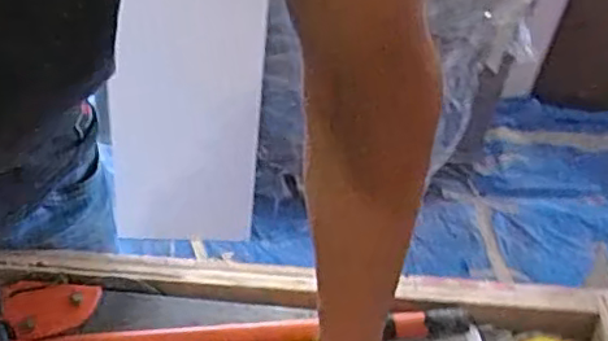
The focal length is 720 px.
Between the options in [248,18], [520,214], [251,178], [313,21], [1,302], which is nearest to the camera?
[313,21]

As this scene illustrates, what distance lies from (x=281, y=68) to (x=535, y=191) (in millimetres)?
772

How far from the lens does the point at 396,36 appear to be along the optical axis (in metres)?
0.34

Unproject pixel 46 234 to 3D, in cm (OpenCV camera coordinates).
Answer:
(-22.3, 5.5, 60.9)

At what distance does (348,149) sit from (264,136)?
114.9 centimetres

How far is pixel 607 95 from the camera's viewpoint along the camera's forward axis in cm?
216.6

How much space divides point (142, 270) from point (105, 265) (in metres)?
0.03

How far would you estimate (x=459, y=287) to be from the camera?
2.181ft

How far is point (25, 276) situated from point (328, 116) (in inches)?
14.62

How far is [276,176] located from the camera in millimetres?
1593

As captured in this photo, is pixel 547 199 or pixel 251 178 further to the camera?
pixel 547 199

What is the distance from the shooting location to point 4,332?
56.6 cm

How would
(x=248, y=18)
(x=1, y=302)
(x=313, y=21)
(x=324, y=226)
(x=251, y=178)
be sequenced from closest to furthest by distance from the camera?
1. (x=313, y=21)
2. (x=324, y=226)
3. (x=1, y=302)
4. (x=248, y=18)
5. (x=251, y=178)

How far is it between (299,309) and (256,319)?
1.50 inches

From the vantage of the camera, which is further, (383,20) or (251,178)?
(251,178)

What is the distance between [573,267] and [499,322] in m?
1.14

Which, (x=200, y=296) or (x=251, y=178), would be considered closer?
(x=200, y=296)

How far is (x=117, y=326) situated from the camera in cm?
59.8

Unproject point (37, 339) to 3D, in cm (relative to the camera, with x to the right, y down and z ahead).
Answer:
(-21.9, 13.8, 57.4)

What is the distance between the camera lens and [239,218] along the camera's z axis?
61.24 inches

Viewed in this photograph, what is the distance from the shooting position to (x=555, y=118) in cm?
211.1

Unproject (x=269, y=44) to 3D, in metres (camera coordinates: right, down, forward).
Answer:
(-0.069, -0.246, 1.438)

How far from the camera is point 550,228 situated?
174.0 cm
